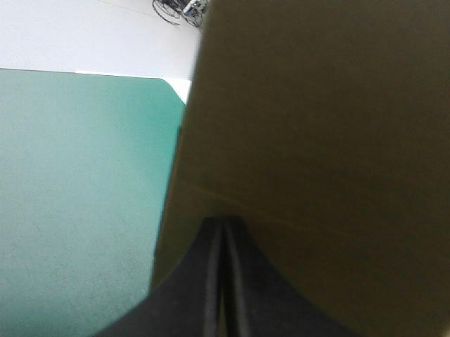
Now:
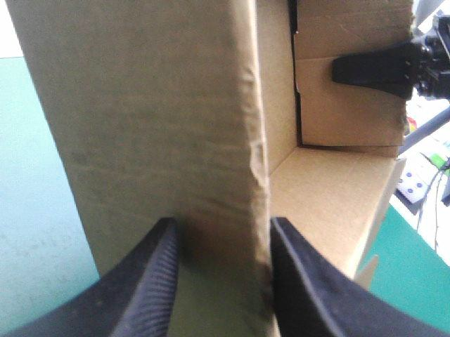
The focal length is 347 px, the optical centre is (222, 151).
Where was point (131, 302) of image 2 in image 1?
on the gripper
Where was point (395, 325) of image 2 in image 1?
on the gripper
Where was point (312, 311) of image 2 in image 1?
on the gripper
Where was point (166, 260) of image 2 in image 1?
on the gripper
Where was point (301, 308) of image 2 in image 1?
on the gripper
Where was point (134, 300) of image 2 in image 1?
on the gripper
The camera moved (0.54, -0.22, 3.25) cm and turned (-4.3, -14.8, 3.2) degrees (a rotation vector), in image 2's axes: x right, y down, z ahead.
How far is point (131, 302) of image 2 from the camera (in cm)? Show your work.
Same point in image 1: it moves with the camera, so can't triangulate
Depth by eye ≈ 6.9 cm
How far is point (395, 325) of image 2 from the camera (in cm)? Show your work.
Same point in image 1: it moves with the camera, so can't triangulate
Depth by eye ≈ 6.1 cm
